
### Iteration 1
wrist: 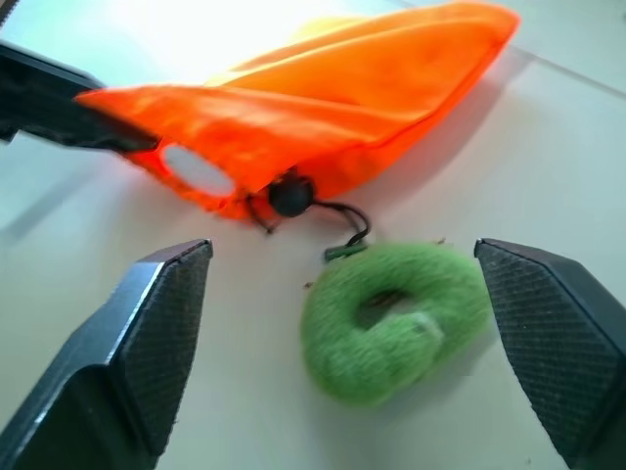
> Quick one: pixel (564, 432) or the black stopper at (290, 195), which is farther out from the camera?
black stopper at (290, 195)

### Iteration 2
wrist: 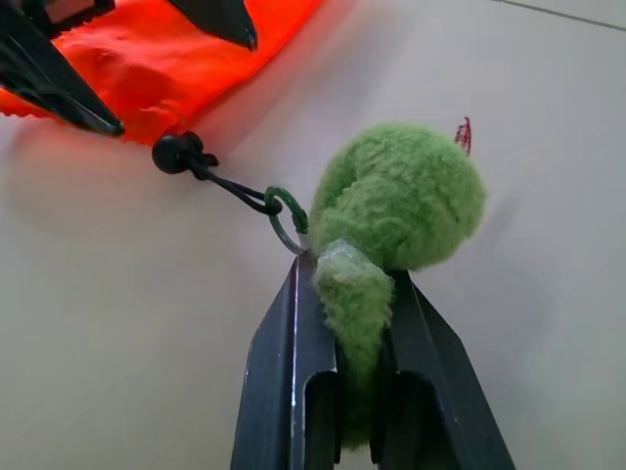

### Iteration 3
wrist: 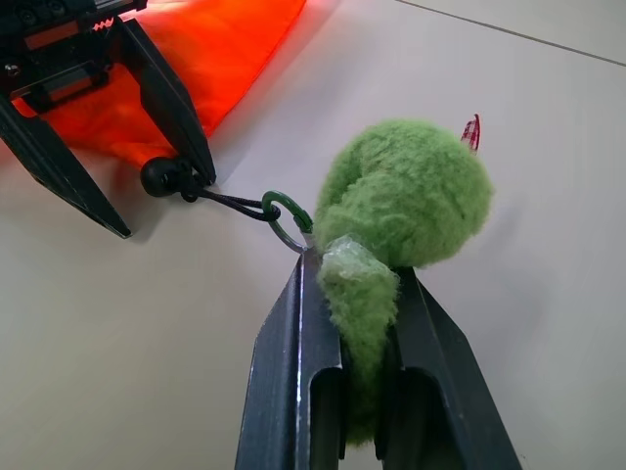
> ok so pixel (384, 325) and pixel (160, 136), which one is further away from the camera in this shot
pixel (160, 136)
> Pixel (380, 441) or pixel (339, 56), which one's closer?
pixel (380, 441)
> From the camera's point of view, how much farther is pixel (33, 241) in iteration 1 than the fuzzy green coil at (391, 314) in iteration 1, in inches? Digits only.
2.4

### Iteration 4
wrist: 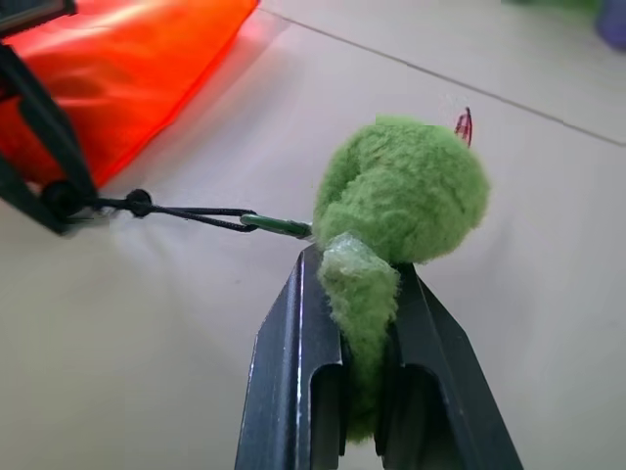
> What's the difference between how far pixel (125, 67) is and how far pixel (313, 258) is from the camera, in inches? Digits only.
5.2
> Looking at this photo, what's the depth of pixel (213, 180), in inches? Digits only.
7.9
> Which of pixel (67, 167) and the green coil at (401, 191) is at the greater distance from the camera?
pixel (67, 167)

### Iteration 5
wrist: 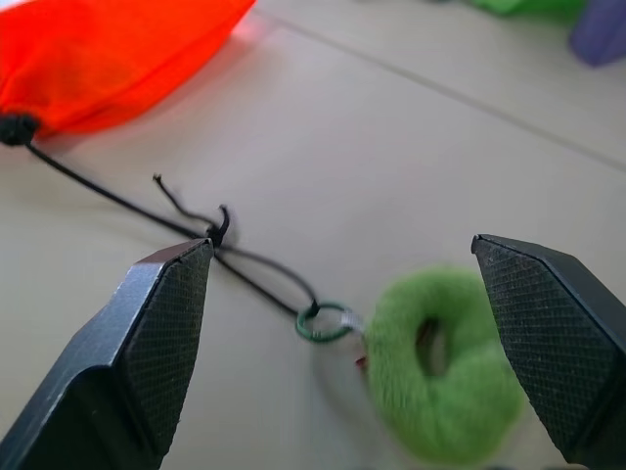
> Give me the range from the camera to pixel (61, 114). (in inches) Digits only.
8.2
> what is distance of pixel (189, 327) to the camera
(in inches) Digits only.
3.3
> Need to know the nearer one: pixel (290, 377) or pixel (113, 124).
pixel (290, 377)
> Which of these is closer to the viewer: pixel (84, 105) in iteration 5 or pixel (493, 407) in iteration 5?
pixel (493, 407) in iteration 5
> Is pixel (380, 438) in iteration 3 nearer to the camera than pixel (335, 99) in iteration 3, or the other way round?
pixel (380, 438) in iteration 3
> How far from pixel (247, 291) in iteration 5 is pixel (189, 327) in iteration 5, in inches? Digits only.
3.3
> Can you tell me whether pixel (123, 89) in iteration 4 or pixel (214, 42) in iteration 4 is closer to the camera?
pixel (123, 89) in iteration 4
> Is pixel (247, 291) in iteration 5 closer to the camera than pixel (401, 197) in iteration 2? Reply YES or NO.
NO.
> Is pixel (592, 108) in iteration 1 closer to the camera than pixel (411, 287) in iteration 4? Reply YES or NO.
NO.
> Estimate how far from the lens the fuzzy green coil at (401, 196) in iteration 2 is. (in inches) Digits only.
2.9
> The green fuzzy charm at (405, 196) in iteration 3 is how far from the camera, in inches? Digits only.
2.8
